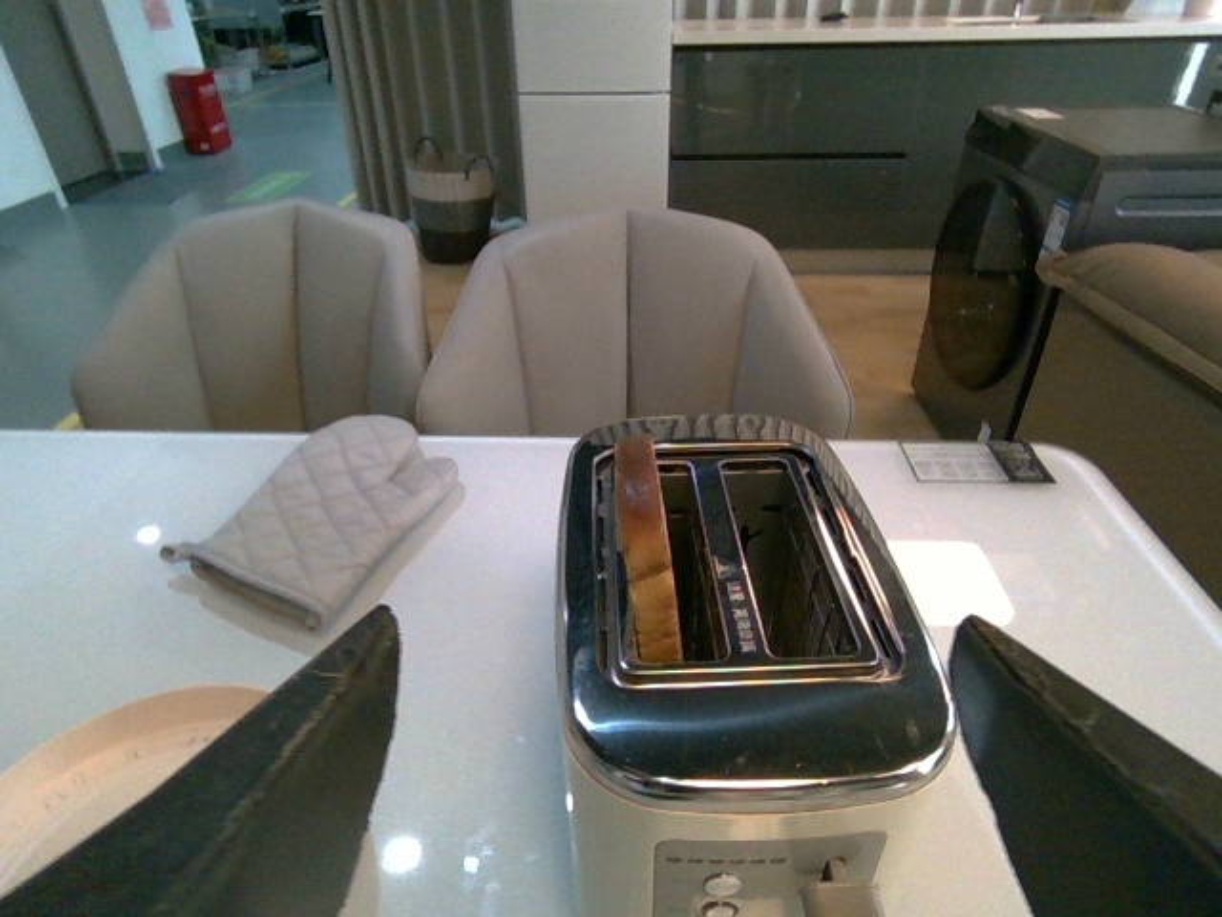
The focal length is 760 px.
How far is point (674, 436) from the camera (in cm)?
44.5
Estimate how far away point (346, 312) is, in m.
0.968
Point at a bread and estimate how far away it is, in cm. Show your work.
Location: (638, 486)
Opposite edges: (622, 553), (669, 547)
Size in the image = √((669 − 622)² + (553 − 547)²) = 47 px
Actual size ≈ 2.0 cm
Depth = focal length × actual size / size in the image = 760 × 2.0 / 47 = 32.3 cm
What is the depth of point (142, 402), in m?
0.978
